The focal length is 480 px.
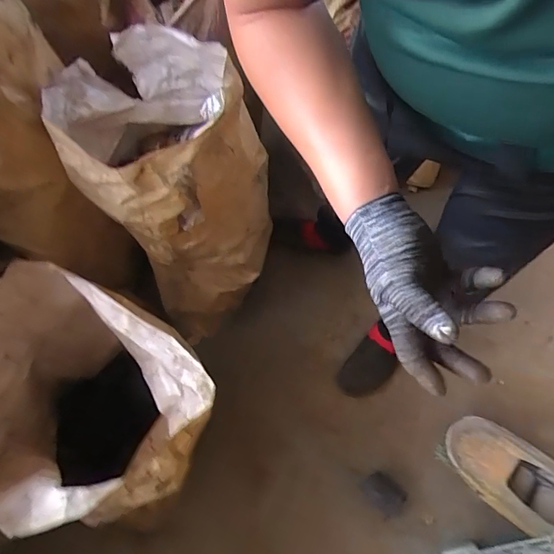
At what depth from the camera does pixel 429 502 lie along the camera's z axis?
1.10m

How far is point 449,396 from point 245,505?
563 millimetres

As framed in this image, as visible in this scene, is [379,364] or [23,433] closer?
[23,433]

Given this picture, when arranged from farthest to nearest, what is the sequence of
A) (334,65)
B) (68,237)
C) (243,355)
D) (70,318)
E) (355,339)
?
(355,339)
(243,355)
(68,237)
(70,318)
(334,65)

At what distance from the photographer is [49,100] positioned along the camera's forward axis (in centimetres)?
86.4

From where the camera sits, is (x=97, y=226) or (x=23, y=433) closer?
(x=23, y=433)

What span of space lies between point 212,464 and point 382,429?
0.43 m

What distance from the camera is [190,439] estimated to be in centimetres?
63.0

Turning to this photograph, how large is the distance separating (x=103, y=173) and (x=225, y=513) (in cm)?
75.0

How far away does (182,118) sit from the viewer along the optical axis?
1040 millimetres

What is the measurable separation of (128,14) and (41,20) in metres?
0.24

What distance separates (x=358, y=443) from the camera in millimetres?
1170

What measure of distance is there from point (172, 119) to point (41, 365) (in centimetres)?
57.3

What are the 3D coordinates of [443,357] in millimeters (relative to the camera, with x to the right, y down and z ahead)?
(154, 74, 439)

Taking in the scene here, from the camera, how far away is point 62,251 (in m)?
1.02

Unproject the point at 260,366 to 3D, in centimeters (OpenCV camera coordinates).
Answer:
(-4.1, 21.5, 114.7)

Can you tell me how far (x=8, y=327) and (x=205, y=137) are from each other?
1.400ft

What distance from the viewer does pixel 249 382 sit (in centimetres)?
112.5

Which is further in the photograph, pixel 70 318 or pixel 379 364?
pixel 379 364

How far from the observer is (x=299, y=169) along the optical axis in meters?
1.38

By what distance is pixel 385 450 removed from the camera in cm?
116.6

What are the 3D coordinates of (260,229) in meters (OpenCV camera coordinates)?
(-0.036, -0.106, 1.058)

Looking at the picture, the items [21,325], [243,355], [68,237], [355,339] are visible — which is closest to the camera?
[21,325]
